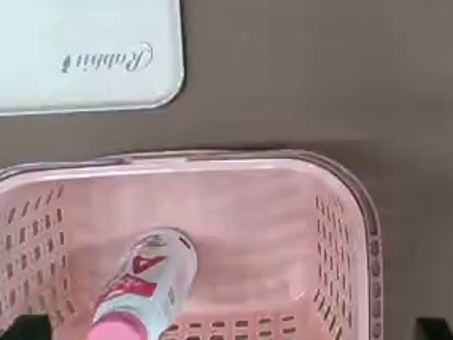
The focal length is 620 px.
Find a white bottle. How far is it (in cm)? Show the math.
Pixel: (145, 293)
Edge pixels: (109, 283), (170, 323)
Span in pixels = sqrt((170 - 109)^2 + (323 - 283)^2) = 73 px
Real span ≈ 5.4 cm
Depth = focal length * real span / span in pixels = 620 * 5.4 / 73 = 45.9 cm
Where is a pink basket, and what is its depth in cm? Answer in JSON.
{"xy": [275, 339], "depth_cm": 54.8}
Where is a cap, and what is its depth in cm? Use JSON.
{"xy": [116, 339], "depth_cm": 39.7}
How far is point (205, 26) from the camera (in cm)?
58.3
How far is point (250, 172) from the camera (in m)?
0.592
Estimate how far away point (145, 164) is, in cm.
42.8
